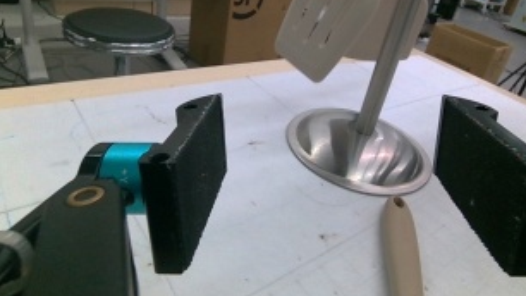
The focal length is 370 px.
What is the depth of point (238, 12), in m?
1.801
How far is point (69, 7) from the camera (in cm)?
219.1
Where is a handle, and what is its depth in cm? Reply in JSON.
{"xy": [397, 224], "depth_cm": 27.2}
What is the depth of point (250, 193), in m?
0.294
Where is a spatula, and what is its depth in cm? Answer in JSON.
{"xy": [334, 2], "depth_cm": 29.2}
